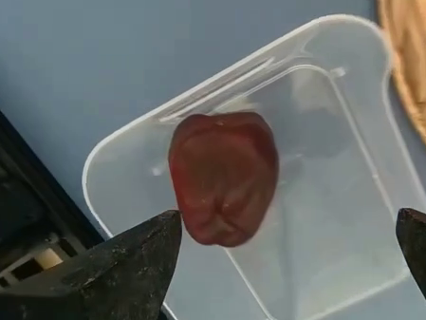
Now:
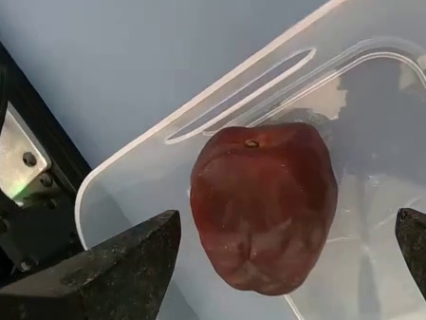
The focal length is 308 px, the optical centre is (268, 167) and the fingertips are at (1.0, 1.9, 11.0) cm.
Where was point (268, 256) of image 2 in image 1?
[236, 208]
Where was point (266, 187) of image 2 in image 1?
[234, 155]
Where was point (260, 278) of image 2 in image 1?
[226, 229]
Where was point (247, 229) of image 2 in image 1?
[221, 186]
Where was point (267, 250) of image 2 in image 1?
[236, 202]
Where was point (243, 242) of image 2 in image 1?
[217, 196]
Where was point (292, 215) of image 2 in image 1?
[255, 175]
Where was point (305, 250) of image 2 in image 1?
[262, 203]
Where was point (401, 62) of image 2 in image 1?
[319, 72]
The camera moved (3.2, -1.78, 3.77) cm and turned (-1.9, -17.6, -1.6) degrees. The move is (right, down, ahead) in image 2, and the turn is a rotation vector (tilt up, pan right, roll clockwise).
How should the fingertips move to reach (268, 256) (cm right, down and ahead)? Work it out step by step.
Same point in image 1: (236, 208)
Lens distortion: small
With the camera's turn undone = (236, 208) rotated by (1.9, 17.6, 1.6) degrees = (331, 199)
Parallax in x = 331 - 268 = 63 px
Pixels from centre = 331 - 268 = 63 px
Depth = (focal length * move right - pixels from centre * move ahead) / parallax = (308 * 3.2 - 63 * 3.77) / 63 = (985.6 - 237.51) / 63 = 748.09 / 63 = 11.9 cm
Right of the camera = (x - centre x) * depth / focal length = (268 - 268) * 11.9 / 308 = 0.0 cm
Down from the camera = (y - centre y) * depth / focal length = (256 - 167) * 11.9 / 308 = 3.4 cm
Offset = (right, down, depth) - fingertips = (0.0, 3.4, 11.9) - (1.0, 1.9, 11.0) = (-1.0, 1.5, 0.9) cm
Would closing now pinch that exact spot? maybe
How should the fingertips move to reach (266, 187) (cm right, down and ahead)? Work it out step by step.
Same point in image 1: (234, 155)
Lens distortion: small
With the camera's turn undone = (234, 155) rotated by (1.9, 17.6, 1.6) degrees = (330, 145)
Parallax in x = 330 - 266 = 64 px
Pixels from centre = 330 - 268 = 62 px
Depth = (focal length * move right - pixels from centre * move ahead) / parallax = (308 * 3.2 - 62 * 3.77) / 64 = (985.6 - 233.74) / 64 = 751.86 / 64 = 11.7 cm
Right of the camera = (x - centre x) * depth / focal length = (266 - 268) * 11.7 / 308 = -0.1 cm
Down from the camera = (y - centre y) * depth / focal length = (187 - 167) * 11.7 / 308 = 0.8 cm
Offset = (right, down, depth) - fingertips = (-0.1, 0.8, 11.7) - (1.0, 1.9, 11.0) = (-1.1, -1.1, 0.7) cm
Would closing now pinch that exact spot? maybe
